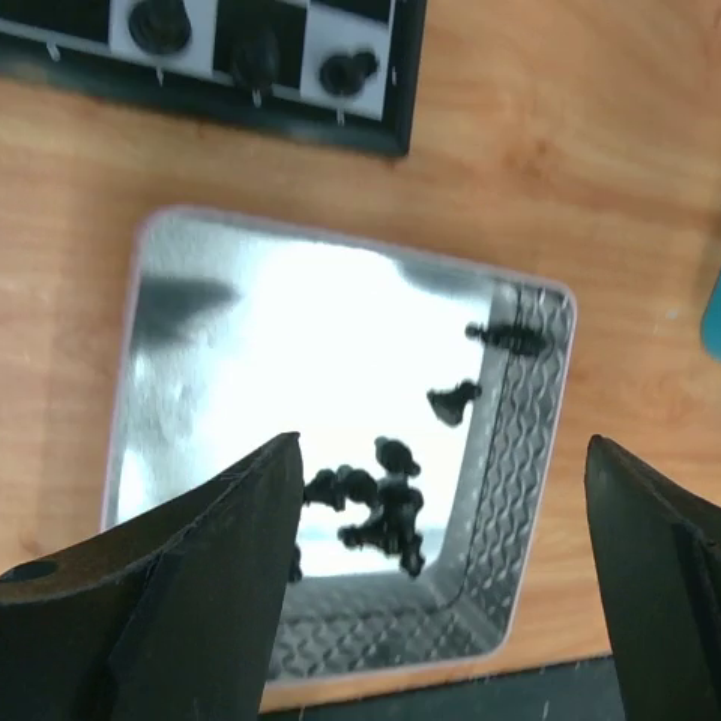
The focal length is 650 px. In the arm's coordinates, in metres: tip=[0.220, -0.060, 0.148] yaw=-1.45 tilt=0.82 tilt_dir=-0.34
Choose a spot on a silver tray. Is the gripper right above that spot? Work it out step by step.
Silver tray: at (298, 323)
Where the gripper would land: (298, 352)
Error right in the image ≈ 0.000 m
Error up in the image ≈ 0.012 m
Image right, in the arm's axes = (cos(yaw), sin(yaw)) = (cos(-1.45), sin(-1.45)) = (0.121, -0.993)
Image up, in the arm's axes = (-sin(yaw), cos(yaw)) = (0.993, 0.121)
Move = error right * image right + error up * image up = 0.000 * (0.121, -0.993) + 0.012 * (0.993, 0.121) = (0.012, 0.001) m
Goal = tip + move = (0.220, -0.060) + (0.012, 0.001) = (0.232, -0.059) m
Length of the move = sqrt(0.012^2 + 0.001^2) = 0.012 m
Lined up (within 0.02 m)? 0.012 < 0.02, so yes
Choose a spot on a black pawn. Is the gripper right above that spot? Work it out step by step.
Black pawn: at (448, 401)
Where the gripper would land: (298, 352)
Error right in the image ≈ 0.068 m
Error up in the image ≈ -0.025 m
Image right, in the arm's axes = (cos(yaw), sin(yaw)) = (cos(-1.45), sin(-1.45)) = (0.121, -0.993)
Image up, in the arm's axes = (-sin(yaw), cos(yaw)) = (0.993, 0.121)
Move = error right * image right + error up * image up = 0.068 * (0.121, -0.993) + (-0.025) * (0.993, 0.121) = (-0.017, -0.071) m
Goal = tip + move = (0.220, -0.060) + (-0.017, -0.071) = (0.203, -0.131) m
Length of the move = sqrt((-0.017)^2 + (-0.071)^2) = 0.073 m
Lined up (within 0.02 m)? 0.073 >= 0.02, so no
